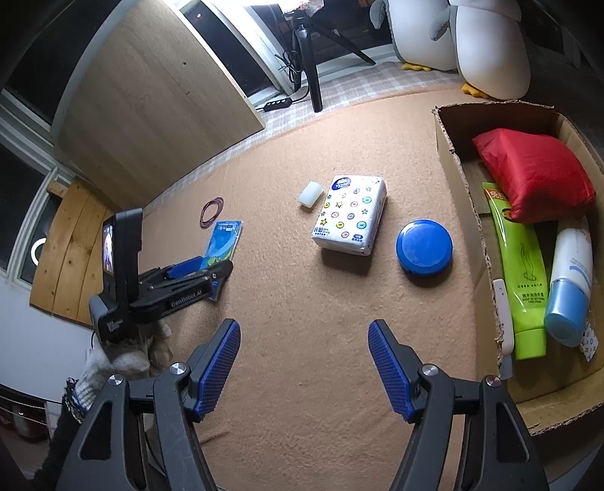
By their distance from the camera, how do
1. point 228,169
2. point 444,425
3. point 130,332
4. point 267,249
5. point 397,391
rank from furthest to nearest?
1. point 228,169
2. point 267,249
3. point 130,332
4. point 397,391
5. point 444,425

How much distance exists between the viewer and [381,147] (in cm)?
24.7

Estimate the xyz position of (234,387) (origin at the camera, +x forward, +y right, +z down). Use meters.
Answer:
(0.223, -0.076, 0.138)

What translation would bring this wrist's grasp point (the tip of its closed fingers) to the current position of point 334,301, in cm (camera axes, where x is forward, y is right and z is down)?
(8.1, 2.7, 0.0)

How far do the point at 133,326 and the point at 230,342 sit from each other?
134 mm

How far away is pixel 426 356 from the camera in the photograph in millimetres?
155

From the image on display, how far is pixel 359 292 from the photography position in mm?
202

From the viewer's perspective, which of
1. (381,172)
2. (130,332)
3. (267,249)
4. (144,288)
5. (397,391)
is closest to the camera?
(397,391)

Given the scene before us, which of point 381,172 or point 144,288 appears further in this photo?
point 381,172

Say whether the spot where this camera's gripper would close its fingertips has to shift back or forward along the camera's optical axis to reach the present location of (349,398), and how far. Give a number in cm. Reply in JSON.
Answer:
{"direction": "forward", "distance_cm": 4.1}

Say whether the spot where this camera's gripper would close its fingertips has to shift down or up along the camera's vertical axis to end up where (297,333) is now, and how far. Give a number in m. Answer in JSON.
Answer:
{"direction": "down", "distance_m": 0.031}

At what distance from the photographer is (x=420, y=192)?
205 millimetres

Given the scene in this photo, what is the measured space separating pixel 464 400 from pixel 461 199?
15.1 cm

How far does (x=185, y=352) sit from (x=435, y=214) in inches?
13.62

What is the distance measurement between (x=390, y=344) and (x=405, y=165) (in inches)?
8.17

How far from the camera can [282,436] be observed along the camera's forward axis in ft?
0.588

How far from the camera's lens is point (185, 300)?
19.6cm

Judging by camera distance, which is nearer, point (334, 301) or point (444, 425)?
point (444, 425)

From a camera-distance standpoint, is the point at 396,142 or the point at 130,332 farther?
the point at 396,142

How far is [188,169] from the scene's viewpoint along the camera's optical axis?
18.54 inches

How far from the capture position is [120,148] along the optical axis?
1.303 ft

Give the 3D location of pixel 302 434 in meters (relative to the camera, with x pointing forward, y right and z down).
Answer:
(0.173, 0.000, 0.159)

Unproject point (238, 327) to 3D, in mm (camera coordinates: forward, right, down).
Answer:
(114, -34, 34)

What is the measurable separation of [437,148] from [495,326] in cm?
19.5

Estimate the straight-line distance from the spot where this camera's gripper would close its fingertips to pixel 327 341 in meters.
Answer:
0.080

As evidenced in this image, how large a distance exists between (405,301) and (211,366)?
0.516 ft

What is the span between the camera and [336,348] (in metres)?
0.192
